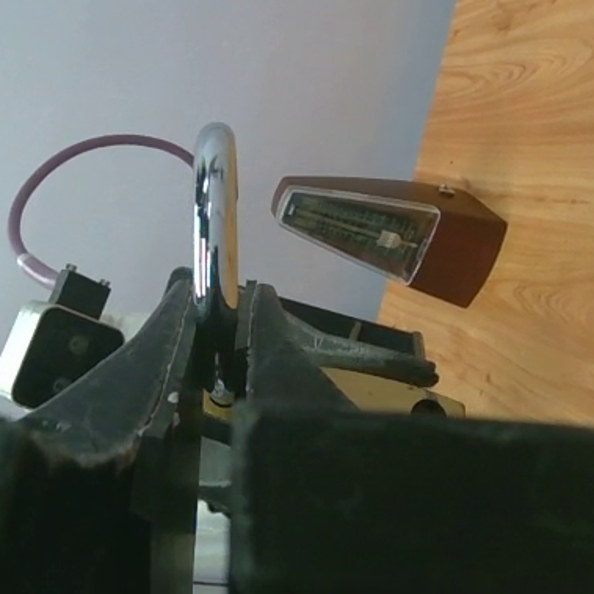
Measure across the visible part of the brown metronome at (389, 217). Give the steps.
Real span ≈ 19.3 cm
Edges: (301, 177), (492, 264)
Span in the image = √((492 - 301)² + (264 - 177)²) = 210 px
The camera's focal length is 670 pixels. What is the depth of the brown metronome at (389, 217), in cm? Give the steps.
Depth = focal length · real span / span in the image = 670 · 19.3 / 210 = 61.6 cm
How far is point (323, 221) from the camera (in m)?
0.605
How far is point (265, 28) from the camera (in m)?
0.787
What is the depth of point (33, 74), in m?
0.727
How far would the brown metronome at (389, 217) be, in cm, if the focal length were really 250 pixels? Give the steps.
Depth = focal length · real span / span in the image = 250 · 19.3 / 210 = 23.0 cm
